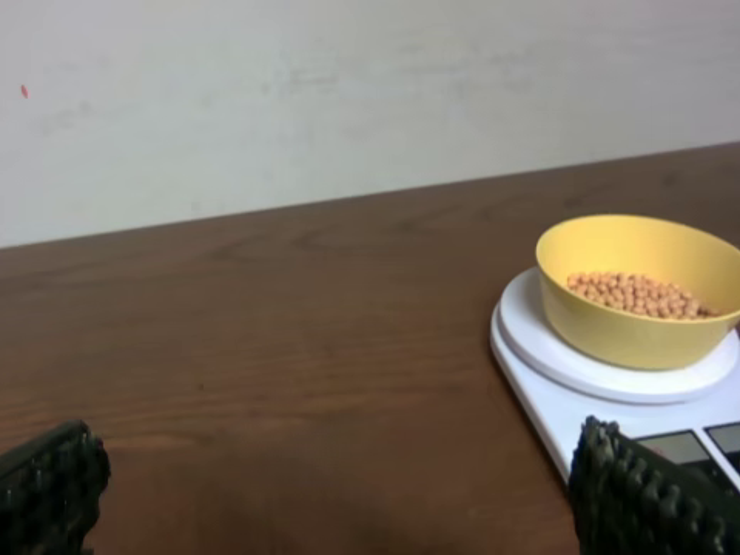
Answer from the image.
Of the point at <540, 433> and the point at <333, 307>, the one nearer the lens is the point at <540, 433>.
The z-distance from the camera to the point at <578, 304> is 28 centimeters.
From where the picture was taken, the point at <534, 367> is about 31 centimeters away.
The Euclidean distance from the point at <343, 318> to the point at <540, 433> measures 18 centimeters.
By my estimate, the point at <535, 486> is 27 centimeters from the camera.
The distance from the camera to the point at <343, 318> comes out to 41 centimeters.
Measured point to point, the point at <534, 367> and the point at <477, 45> are 41 centimeters apart.
The point at <477, 45> sits 57 centimeters from the camera.
